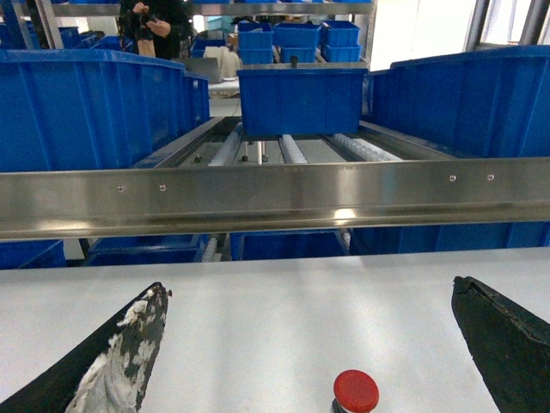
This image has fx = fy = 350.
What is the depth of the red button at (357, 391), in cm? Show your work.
Physical size: about 3.8 cm
Endpoints: (333, 391), (378, 391)
Size in pixels = 378 - 333 = 45 px
Depth = focal length * physical size / size in pixels = 350 * 3.8 / 45 = 29.6 cm
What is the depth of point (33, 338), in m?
0.431
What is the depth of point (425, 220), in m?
0.516
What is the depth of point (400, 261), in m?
0.571
